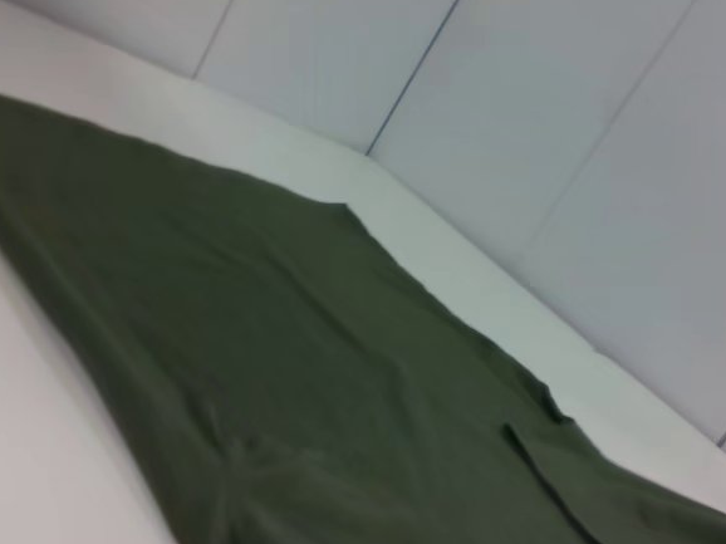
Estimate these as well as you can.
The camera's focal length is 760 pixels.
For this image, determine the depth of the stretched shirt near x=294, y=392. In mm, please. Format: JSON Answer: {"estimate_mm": 459}
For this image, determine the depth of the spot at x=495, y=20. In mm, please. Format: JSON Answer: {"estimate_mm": 1278}
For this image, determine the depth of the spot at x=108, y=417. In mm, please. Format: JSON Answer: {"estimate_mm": 346}
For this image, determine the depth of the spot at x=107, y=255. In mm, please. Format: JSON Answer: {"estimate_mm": 486}
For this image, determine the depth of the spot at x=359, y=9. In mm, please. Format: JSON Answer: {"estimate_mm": 1227}
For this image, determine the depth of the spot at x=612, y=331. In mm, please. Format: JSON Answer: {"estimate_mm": 1046}
